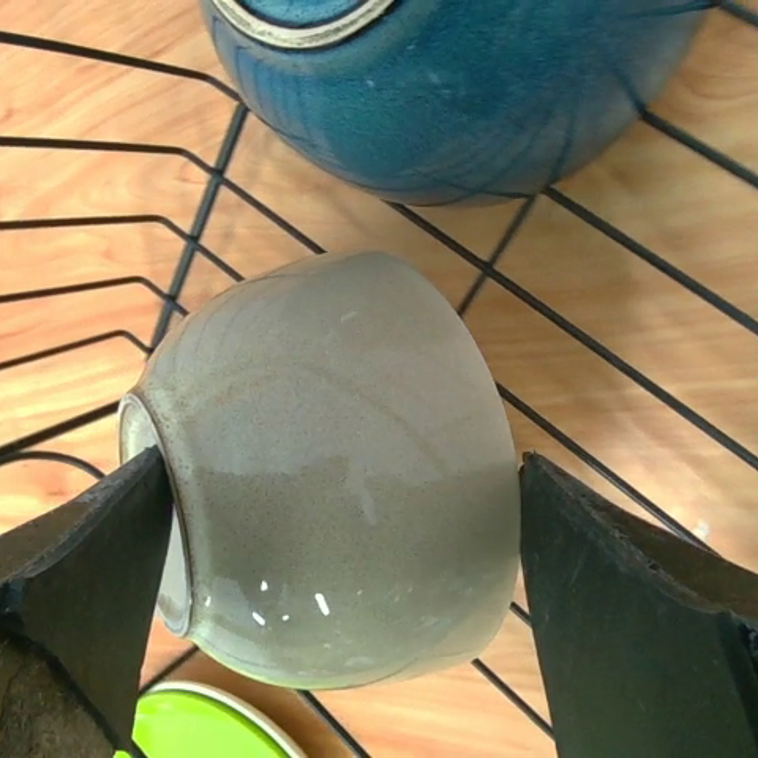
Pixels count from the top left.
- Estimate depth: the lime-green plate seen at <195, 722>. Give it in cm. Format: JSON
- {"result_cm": 32.6}
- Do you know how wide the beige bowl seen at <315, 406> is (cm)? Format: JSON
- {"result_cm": 6.7}
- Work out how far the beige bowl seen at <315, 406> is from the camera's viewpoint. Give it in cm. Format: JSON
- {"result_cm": 13.1}
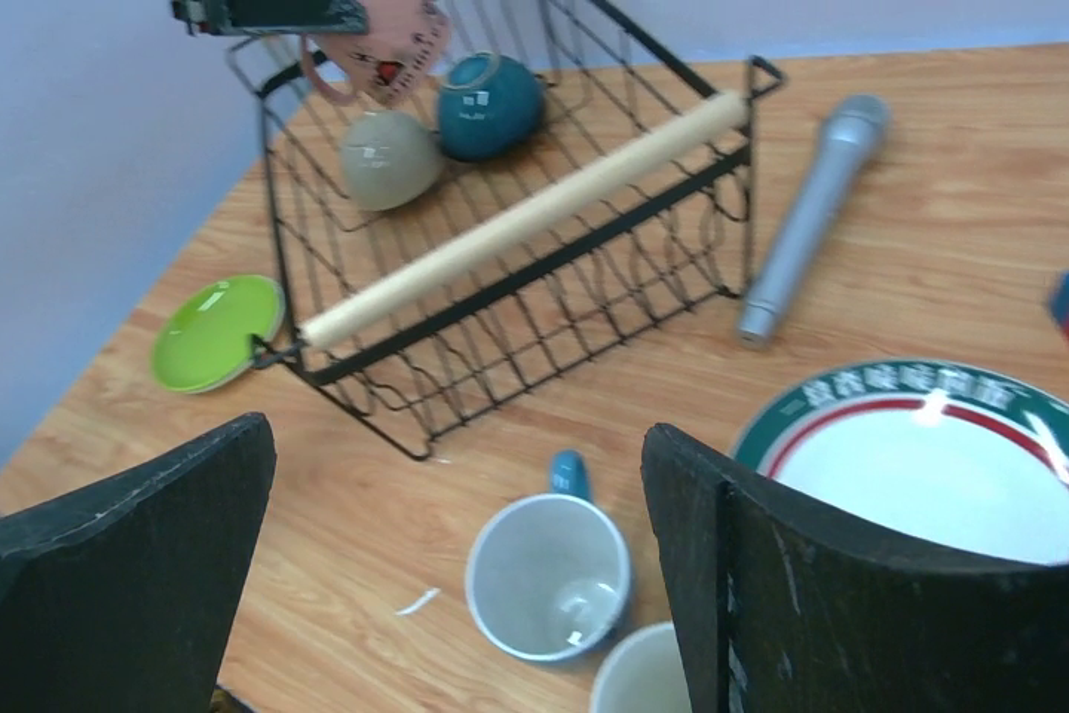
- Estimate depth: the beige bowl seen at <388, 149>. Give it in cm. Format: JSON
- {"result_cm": 64.0}
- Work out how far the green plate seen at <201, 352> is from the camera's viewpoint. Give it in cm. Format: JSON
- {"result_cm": 68.2}
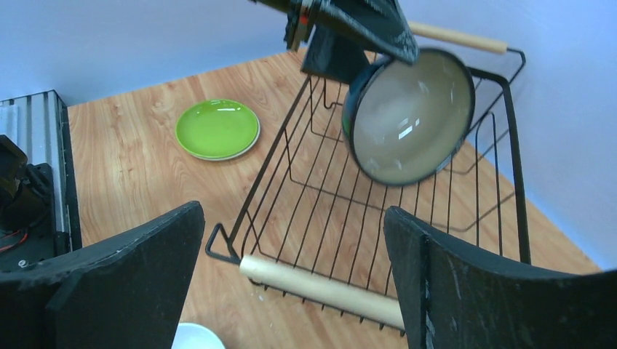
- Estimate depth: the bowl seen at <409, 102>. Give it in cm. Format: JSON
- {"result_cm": 29.9}
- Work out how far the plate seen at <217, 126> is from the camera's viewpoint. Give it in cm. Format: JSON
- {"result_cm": 60.8}
